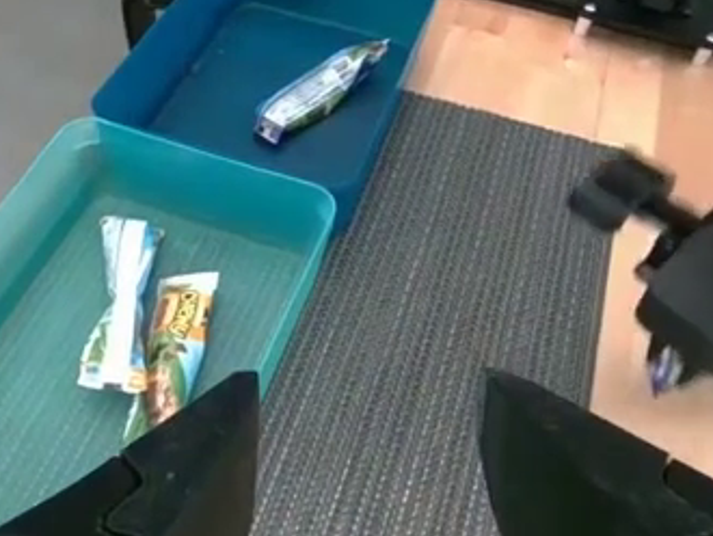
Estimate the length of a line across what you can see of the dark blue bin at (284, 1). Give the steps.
True span ≈ 19.0 cm
Edges: (176, 2), (394, 107)
Span in pixels = sqrt((394 - 176)^2 + (107 - 2)^2) = 242 px
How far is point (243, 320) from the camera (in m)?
0.448
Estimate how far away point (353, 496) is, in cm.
38.9
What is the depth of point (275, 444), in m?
0.404
